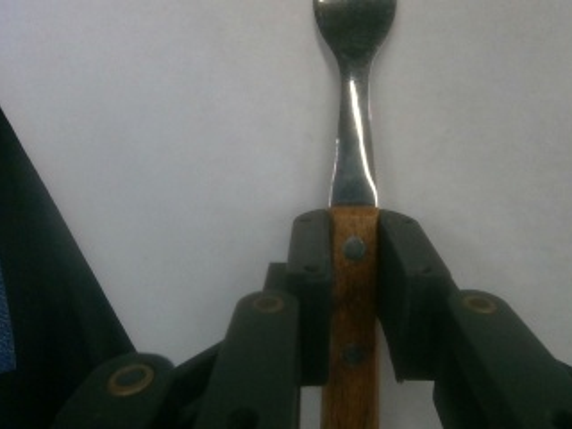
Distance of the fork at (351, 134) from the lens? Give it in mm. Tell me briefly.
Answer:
Approximately 98 millimetres.
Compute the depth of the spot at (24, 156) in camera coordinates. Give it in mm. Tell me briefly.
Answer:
Around 126 millimetres.
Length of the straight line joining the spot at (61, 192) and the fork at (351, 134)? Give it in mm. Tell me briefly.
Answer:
Roughly 88 millimetres.
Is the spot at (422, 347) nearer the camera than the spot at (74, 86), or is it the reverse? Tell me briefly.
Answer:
The spot at (422, 347) is closer.
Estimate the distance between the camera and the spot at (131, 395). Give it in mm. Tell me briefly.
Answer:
About 53 millimetres from the camera.
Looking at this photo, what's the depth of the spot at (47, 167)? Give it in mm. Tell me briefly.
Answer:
Close to 123 millimetres.
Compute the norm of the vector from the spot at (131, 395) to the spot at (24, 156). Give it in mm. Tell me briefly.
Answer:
It comes to 103 millimetres.
